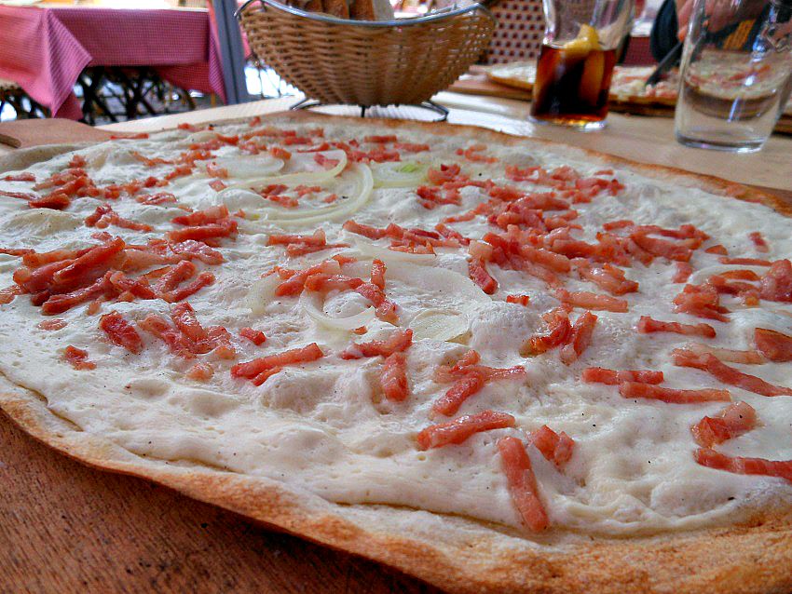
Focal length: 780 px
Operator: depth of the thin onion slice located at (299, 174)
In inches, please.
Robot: It's about 15in away.
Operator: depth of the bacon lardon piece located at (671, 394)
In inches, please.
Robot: It's about 9in away.
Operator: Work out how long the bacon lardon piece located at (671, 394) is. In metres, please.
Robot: Maybe 0.03m.
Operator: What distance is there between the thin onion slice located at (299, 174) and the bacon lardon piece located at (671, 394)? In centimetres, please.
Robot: Straight line: 21cm.
